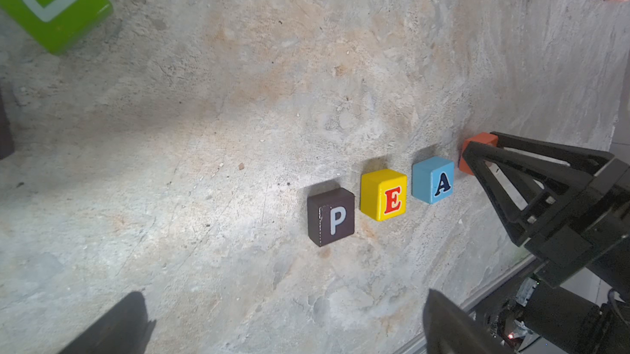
the blue block at (x=432, y=176) approach depth from fingertips	0.13 m
the orange picture block at (x=489, y=139) separation from fingertips	0.26 m
the blue block at (x=432, y=176) sideways distance from gripper	0.12 m to the right
